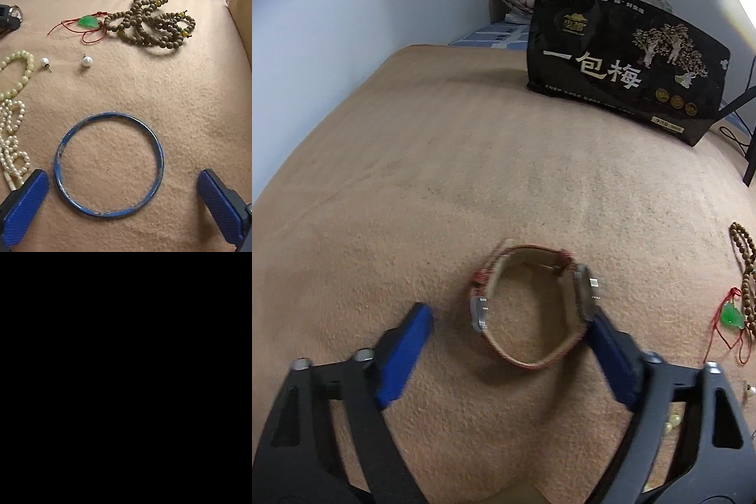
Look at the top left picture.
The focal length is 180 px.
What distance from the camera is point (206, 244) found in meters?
0.088

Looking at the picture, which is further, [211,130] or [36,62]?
[36,62]

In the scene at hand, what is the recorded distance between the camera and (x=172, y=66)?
0.145m

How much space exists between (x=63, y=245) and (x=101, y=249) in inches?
0.97

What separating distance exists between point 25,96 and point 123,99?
8.7 centimetres

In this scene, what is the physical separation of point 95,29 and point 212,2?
0.194 metres

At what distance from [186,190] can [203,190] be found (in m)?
0.011

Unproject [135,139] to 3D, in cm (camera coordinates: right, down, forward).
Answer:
(0.6, 0.9, 11.9)

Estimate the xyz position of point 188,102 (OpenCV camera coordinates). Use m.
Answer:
(0.047, -0.017, 0.130)

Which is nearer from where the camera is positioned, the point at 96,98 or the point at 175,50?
the point at 96,98

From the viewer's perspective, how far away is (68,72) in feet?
0.480

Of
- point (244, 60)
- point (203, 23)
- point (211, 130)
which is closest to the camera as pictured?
point (211, 130)

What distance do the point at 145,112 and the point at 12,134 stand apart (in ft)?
0.349

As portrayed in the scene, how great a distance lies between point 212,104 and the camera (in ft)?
0.422

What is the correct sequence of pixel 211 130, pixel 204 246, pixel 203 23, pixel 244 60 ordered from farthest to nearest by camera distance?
pixel 203 23 > pixel 244 60 > pixel 211 130 > pixel 204 246

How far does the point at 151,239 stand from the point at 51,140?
0.094 m

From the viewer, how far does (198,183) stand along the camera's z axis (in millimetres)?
105

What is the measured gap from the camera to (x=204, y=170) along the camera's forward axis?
0.102 m

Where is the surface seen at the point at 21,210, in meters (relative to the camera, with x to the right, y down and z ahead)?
(-0.050, 0.041, 0.070)

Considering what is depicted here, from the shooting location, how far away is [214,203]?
0.082 m

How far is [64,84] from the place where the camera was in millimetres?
141

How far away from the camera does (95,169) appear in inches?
4.39

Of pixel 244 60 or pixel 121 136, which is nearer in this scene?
pixel 121 136
